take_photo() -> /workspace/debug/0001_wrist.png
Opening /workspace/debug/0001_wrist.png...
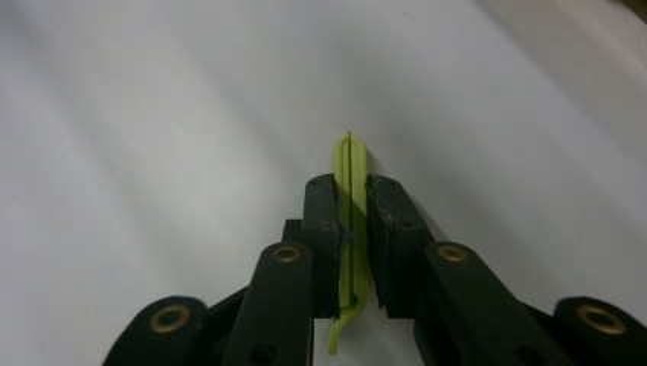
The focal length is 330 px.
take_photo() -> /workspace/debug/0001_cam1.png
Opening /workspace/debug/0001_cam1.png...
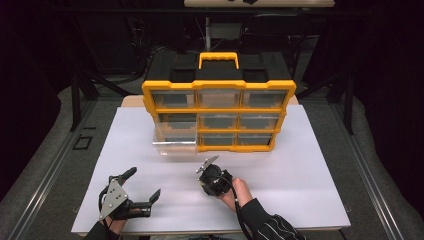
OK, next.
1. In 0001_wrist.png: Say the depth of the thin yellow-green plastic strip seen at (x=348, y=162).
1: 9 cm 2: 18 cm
1: 9 cm
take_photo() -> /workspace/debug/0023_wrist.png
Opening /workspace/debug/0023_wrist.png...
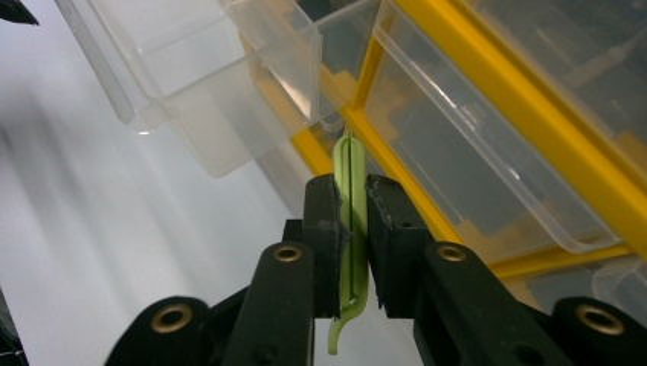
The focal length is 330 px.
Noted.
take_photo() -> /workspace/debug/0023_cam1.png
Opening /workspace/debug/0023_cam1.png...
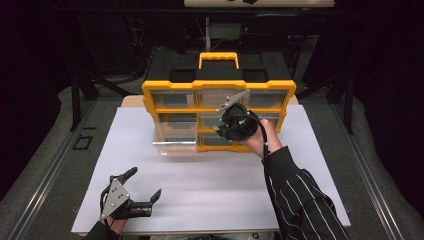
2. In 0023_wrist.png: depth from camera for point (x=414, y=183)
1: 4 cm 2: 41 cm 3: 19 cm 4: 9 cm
3: 19 cm
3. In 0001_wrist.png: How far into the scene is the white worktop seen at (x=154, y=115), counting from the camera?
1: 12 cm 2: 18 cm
1: 12 cm
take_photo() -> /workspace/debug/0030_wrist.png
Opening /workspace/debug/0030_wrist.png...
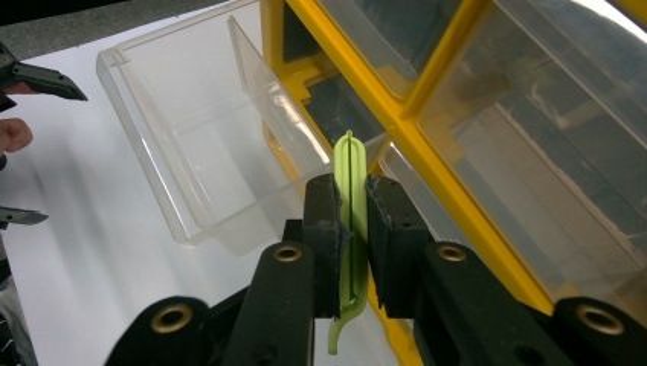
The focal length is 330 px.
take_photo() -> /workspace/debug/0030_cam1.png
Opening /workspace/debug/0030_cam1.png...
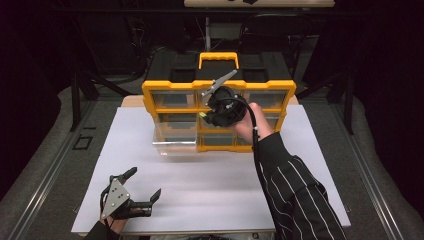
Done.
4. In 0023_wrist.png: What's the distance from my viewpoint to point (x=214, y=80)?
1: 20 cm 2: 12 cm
2: 12 cm
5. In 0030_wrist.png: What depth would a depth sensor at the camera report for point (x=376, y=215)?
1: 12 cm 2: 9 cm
2: 9 cm
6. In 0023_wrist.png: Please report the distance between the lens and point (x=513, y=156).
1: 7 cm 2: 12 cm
2: 12 cm
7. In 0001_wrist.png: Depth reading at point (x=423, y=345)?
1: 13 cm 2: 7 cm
2: 7 cm
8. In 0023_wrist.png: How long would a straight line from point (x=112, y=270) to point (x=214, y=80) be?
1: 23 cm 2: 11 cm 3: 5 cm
1: 23 cm
